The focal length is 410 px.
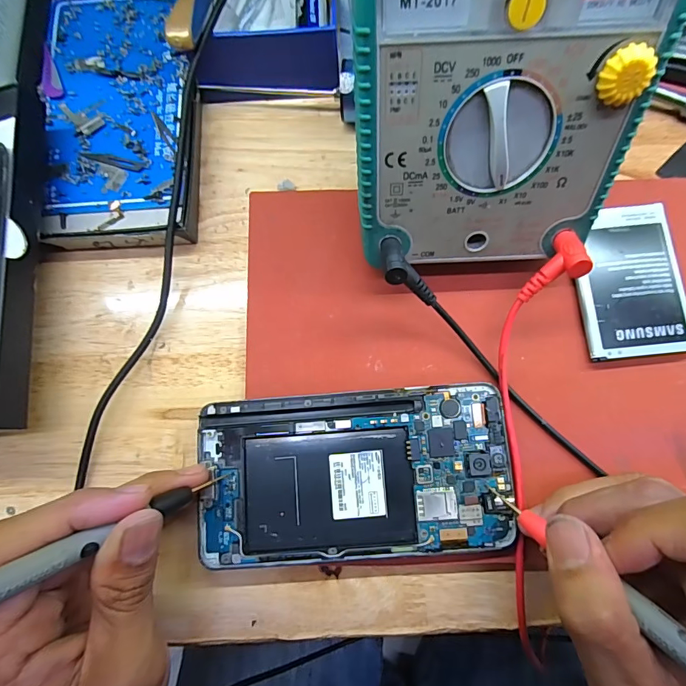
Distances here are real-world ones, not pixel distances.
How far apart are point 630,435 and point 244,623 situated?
0.209 m

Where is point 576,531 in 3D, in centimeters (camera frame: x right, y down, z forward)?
(8.3, 6.7, 14.1)

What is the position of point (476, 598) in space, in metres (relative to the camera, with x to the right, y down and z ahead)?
(0.064, 0.123, 0.192)

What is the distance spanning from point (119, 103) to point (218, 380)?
0.175m

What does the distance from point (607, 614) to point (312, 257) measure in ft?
0.633

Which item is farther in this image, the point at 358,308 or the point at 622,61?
the point at 358,308

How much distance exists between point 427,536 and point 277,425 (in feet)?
0.288

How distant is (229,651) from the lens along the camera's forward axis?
295mm

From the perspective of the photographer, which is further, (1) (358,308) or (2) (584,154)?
(1) (358,308)

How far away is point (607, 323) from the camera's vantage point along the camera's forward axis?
0.202 m

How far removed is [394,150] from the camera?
16.2 centimetres

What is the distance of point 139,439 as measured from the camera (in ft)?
0.720

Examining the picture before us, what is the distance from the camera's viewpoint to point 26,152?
0.723 feet

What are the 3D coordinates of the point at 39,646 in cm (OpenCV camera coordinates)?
(-10.3, 10.4, 14.2)

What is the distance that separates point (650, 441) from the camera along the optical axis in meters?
0.195

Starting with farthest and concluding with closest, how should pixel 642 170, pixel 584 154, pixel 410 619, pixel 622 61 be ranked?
pixel 642 170 → pixel 410 619 → pixel 584 154 → pixel 622 61

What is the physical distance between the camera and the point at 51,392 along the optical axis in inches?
9.01

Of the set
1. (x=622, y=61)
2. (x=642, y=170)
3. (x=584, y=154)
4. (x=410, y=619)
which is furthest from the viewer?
(x=642, y=170)

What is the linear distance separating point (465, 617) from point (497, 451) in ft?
0.266

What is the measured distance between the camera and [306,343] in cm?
21.4

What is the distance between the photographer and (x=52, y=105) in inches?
10.12

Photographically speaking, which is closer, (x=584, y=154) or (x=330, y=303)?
(x=584, y=154)

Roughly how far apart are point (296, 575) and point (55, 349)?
0.576 ft
